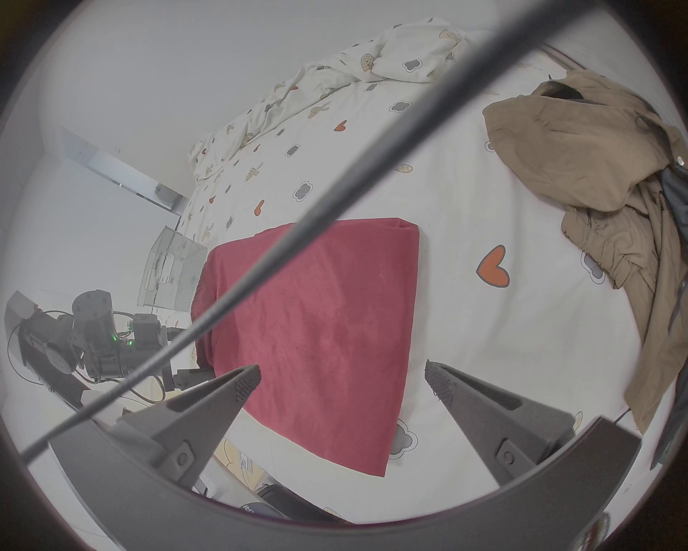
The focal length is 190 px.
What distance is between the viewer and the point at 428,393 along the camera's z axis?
0.152m

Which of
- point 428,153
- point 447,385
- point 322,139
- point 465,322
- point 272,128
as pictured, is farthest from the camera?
point 272,128

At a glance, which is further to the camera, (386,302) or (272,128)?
(272,128)

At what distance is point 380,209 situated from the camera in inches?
9.63

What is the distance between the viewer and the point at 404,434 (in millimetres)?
148

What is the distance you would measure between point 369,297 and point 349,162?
0.879 ft

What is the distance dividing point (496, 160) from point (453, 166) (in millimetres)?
63

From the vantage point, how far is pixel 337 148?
34.4 centimetres

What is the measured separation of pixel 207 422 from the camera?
47 mm

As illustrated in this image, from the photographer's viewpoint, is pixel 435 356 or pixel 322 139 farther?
pixel 322 139

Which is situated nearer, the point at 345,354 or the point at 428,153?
the point at 345,354

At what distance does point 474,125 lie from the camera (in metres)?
0.203

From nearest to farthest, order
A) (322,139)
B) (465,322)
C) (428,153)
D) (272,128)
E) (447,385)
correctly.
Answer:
(447,385), (465,322), (428,153), (322,139), (272,128)

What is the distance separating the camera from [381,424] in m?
0.138

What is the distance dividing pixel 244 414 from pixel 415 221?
15.76 inches

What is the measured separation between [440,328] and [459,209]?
13.9 cm

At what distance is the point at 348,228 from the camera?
0.183 m

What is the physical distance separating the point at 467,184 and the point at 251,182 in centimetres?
57.2

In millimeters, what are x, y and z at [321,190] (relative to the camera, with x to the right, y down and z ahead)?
(-38, -158, 320)

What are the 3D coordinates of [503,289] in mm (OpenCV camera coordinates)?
(158, 12, 146)

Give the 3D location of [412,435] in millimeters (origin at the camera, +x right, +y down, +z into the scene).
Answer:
(70, 158, 144)

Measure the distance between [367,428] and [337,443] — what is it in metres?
0.037

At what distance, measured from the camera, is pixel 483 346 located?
0.465 ft
